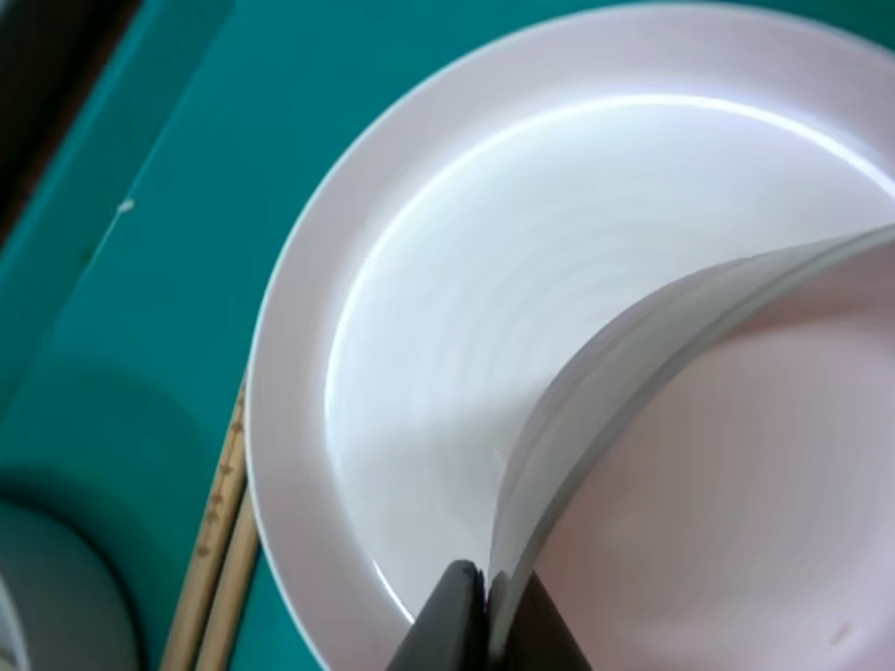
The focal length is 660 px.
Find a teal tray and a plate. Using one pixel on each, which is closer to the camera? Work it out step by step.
Teal tray: at (75, 401), depth ≈ 19.5 cm
Plate: at (652, 142), depth ≈ 16.7 cm
Compare the depths: 16.7 < 19.5
Closer to the camera: plate
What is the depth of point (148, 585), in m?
0.180
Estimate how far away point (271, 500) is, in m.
0.155
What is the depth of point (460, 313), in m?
0.171
